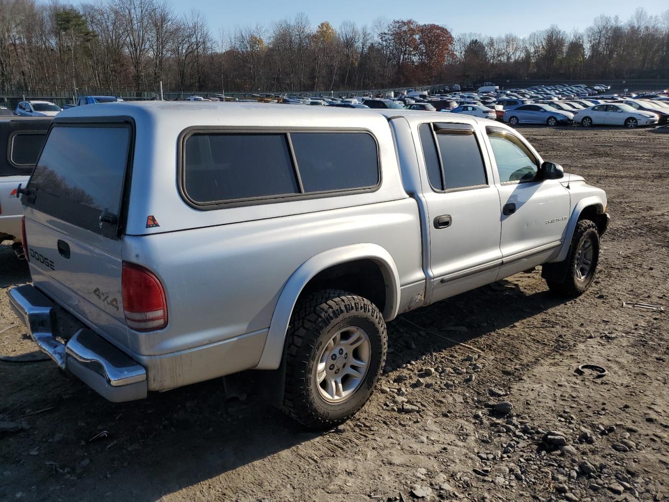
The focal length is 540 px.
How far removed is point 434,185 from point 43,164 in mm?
2836

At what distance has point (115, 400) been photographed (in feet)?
8.96

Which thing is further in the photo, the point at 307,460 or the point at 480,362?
the point at 480,362

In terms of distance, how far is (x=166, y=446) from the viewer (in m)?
3.37

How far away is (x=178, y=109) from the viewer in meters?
2.96

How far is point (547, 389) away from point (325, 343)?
6.16 ft

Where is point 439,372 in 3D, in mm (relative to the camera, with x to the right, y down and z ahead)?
(853, 984, 4375)

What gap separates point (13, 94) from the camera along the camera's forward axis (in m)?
57.1

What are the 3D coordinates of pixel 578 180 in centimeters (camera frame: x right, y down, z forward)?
(266, -77, 587)

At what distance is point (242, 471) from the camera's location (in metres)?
3.16

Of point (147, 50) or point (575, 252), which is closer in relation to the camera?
point (575, 252)

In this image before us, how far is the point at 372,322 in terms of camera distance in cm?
359

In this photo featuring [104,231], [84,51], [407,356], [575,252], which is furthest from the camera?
[84,51]

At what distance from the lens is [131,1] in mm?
74938

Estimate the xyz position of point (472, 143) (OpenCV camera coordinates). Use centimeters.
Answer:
(121, -94, 472)

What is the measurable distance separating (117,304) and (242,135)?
117cm

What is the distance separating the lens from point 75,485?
117 inches

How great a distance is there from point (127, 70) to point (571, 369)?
85651 millimetres

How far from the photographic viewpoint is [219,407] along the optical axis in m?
3.80

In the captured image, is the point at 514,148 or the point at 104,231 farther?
the point at 514,148

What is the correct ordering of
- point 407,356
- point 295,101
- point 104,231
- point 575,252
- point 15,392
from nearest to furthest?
point 104,231 → point 15,392 → point 407,356 → point 575,252 → point 295,101

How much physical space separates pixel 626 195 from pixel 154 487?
43.0 feet

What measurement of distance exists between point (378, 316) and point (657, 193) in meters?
12.5
